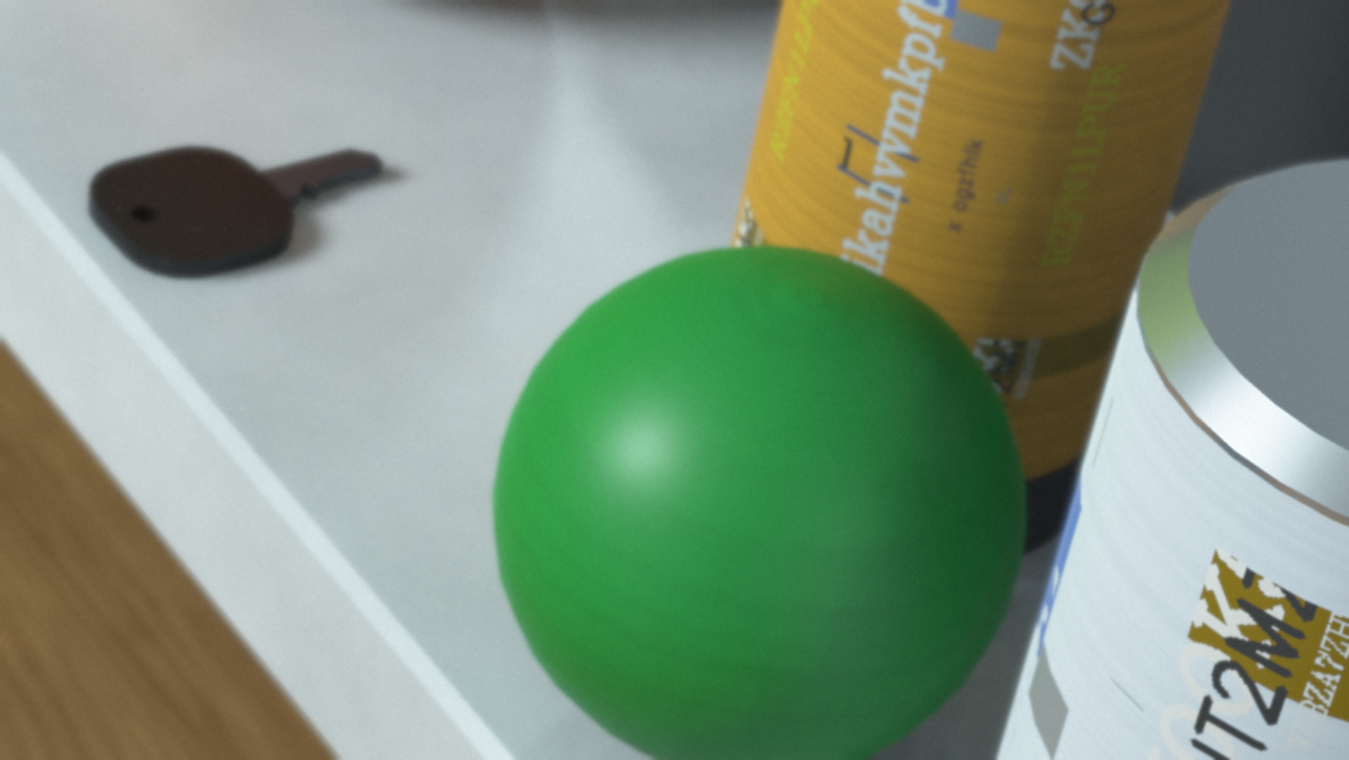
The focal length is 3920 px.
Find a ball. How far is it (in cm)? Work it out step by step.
Pixel: (758, 508)
Edge pixels: (492, 502), (1024, 502)
Size in pixels = 1024 − 492 = 532 px
True size ≈ 6.5 cm
Depth = focal length × true size ÷ size in pixels = 3920 × 6.5 ÷ 532 = 47.9 cm
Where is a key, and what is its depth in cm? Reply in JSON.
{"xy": [210, 206], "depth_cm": 57.6}
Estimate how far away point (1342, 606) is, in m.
0.371
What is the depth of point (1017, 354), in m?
0.520
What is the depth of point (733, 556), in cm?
45.8
